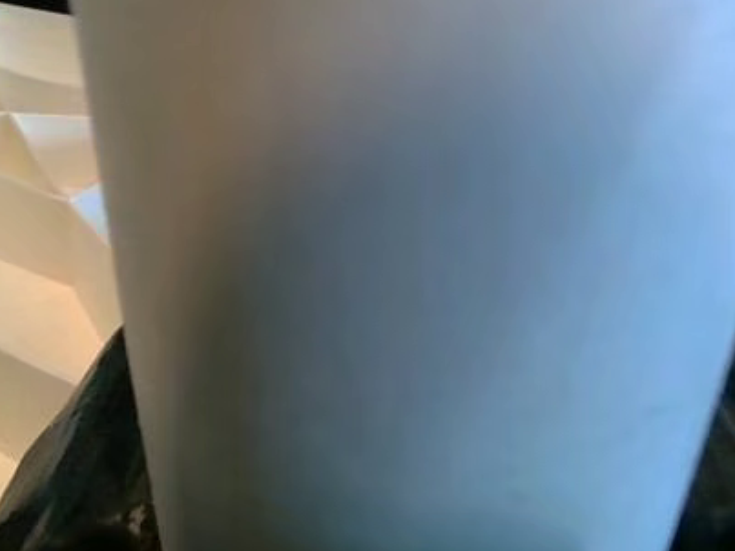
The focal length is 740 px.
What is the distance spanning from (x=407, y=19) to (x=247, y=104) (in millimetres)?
11

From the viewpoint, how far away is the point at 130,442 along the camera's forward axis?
0.064 m

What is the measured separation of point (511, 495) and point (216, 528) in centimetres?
2.2

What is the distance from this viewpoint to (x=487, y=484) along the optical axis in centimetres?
5.4

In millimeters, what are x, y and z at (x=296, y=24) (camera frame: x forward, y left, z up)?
(43, 4, 15)

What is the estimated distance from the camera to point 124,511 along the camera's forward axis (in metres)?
0.060

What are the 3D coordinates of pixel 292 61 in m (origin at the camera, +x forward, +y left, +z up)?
(0.044, 0.005, 0.013)

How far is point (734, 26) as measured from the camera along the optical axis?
0.046m

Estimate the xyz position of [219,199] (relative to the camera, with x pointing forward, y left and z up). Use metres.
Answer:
(0.049, 0.010, 0.005)

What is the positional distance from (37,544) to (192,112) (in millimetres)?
36

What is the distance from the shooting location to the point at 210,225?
0.050 meters

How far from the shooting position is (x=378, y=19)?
0.042 m

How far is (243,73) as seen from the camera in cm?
4.5

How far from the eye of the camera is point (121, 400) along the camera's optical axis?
0.216ft

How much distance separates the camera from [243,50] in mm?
44
